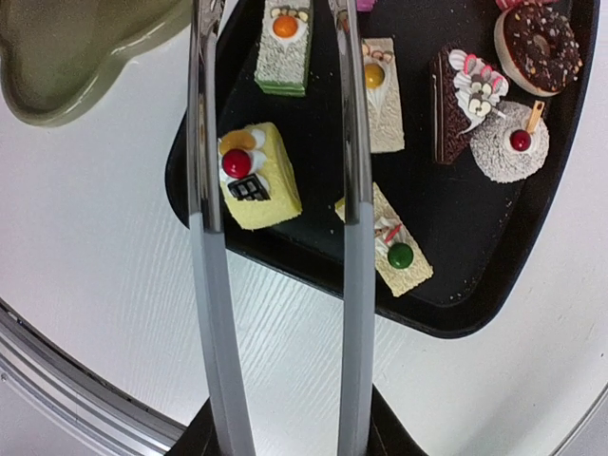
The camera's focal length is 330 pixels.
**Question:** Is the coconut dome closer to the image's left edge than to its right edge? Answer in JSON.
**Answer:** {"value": "no"}

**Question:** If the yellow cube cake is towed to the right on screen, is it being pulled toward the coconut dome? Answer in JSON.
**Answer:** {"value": "yes"}

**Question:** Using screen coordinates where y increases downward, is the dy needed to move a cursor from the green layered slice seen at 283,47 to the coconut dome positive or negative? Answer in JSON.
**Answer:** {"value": "positive"}

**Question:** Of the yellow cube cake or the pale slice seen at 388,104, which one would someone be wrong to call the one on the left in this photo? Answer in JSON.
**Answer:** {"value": "the pale slice"}

